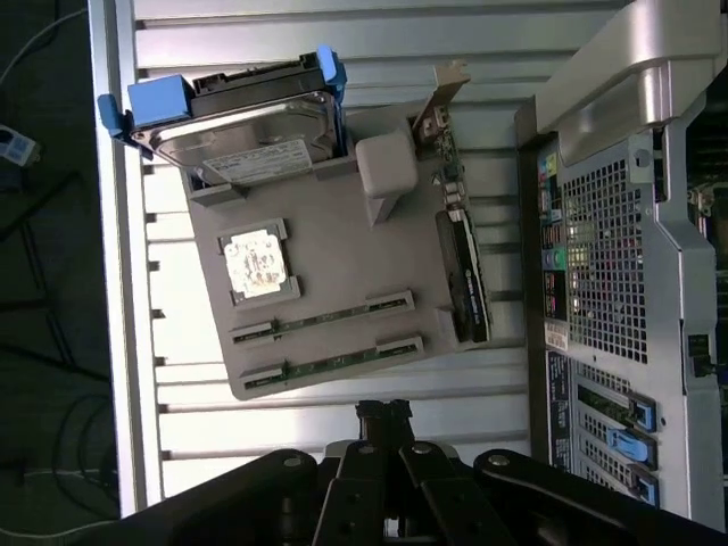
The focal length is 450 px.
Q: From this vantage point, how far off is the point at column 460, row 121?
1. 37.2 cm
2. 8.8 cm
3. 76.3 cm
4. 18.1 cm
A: 1
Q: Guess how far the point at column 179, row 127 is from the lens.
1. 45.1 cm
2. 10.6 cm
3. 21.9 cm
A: 3
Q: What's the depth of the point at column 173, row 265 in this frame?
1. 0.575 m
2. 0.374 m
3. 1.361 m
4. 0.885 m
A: 2
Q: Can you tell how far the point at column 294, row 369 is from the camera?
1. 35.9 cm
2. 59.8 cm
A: 1
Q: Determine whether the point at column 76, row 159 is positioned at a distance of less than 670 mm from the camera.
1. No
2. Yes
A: 1
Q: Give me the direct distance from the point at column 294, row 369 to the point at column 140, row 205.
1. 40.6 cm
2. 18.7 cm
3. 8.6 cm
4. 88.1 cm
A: 2
